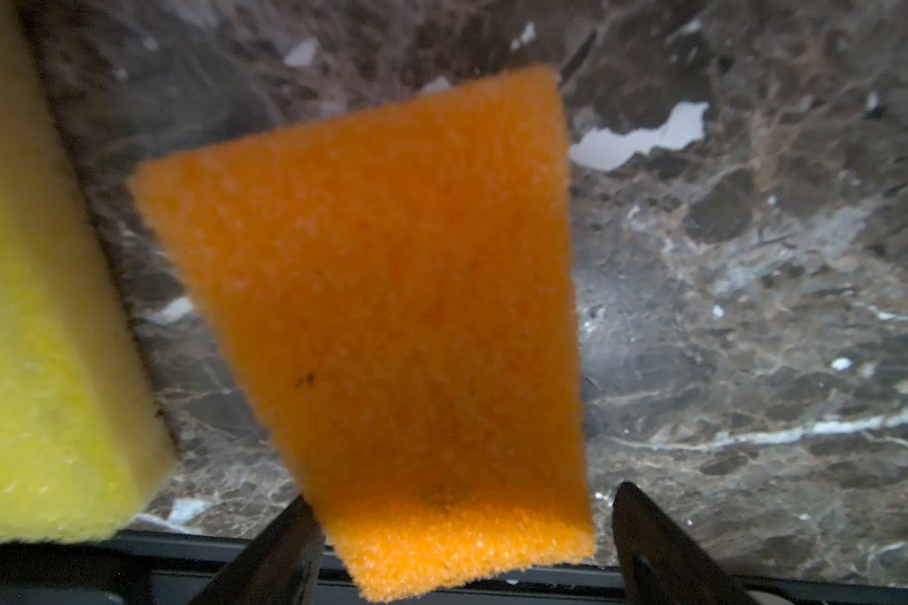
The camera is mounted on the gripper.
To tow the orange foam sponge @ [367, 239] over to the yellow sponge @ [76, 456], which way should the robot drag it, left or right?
Left
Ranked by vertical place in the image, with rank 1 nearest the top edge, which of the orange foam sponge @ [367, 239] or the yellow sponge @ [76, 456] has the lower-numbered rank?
The orange foam sponge
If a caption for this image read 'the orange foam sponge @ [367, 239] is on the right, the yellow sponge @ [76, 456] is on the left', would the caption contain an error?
No
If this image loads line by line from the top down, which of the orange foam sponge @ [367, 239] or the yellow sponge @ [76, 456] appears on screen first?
The orange foam sponge
